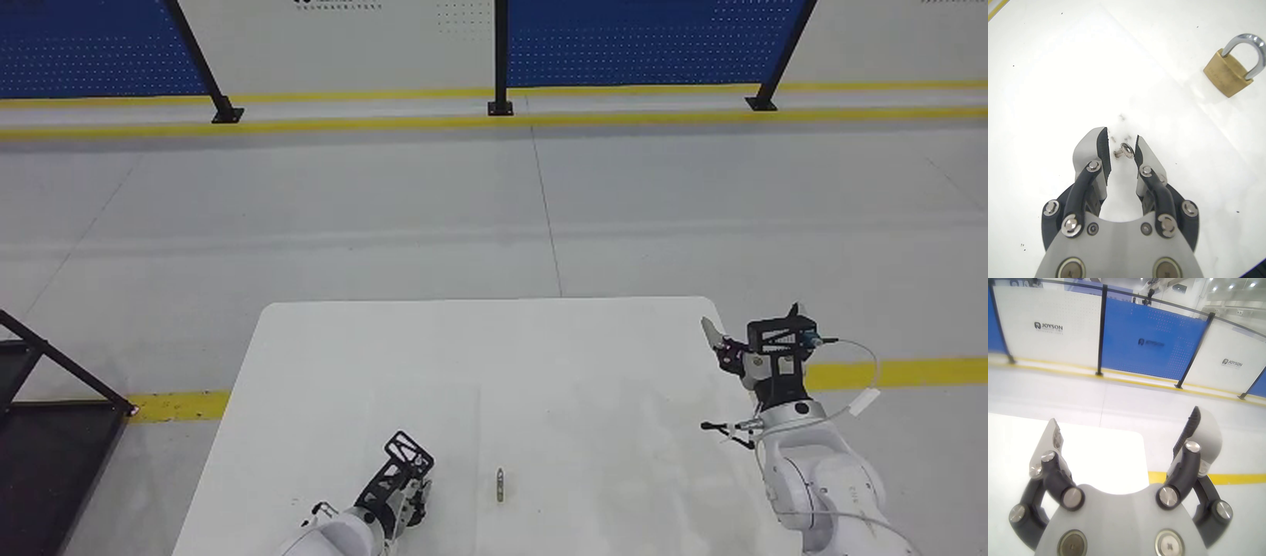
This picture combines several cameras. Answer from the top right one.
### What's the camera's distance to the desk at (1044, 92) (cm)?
Close to 17.7 cm.

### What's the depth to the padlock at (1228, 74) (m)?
Its depth is about 0.123 m.

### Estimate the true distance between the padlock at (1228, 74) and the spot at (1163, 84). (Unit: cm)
Around 6.6 cm, point to point.

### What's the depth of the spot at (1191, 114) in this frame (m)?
I'd estimate 0.147 m.

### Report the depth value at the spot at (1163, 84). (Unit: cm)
Roughly 15.4 cm from the viewpoint.

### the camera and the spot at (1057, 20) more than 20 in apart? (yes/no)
No

